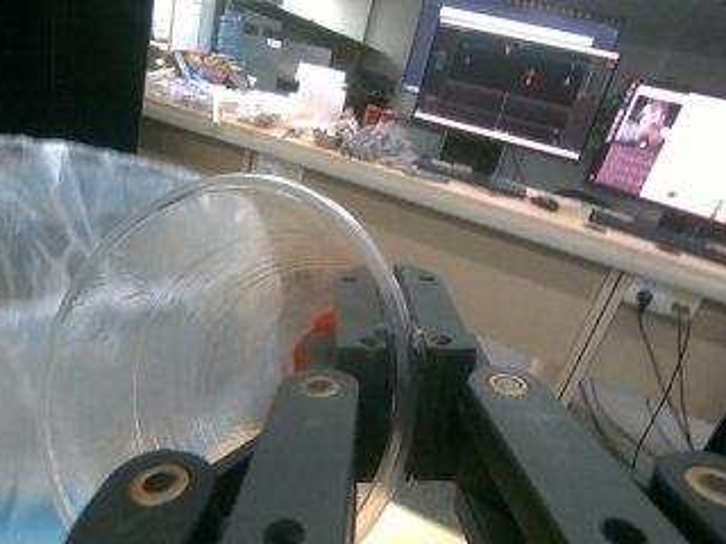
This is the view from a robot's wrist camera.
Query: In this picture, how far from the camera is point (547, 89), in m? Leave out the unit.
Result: 1.68
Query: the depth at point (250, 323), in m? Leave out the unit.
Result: 0.16
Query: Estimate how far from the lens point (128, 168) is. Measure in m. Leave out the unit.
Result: 0.33
